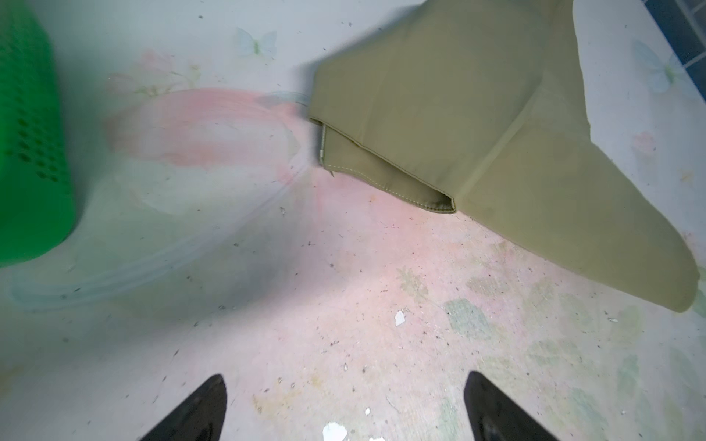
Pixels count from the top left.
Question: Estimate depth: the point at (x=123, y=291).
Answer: Roughly 18.4 centimetres from the viewpoint.

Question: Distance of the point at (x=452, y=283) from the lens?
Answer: Estimated at 22.9 centimetres.

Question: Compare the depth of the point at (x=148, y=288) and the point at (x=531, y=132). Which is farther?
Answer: The point at (x=531, y=132) is further.

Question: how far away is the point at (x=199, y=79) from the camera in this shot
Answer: Somewhere near 22.6 centimetres.

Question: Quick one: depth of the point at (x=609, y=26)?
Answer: Around 34.3 centimetres.

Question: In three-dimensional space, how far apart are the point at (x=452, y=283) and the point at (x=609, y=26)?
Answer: The distance is about 42.6 centimetres.

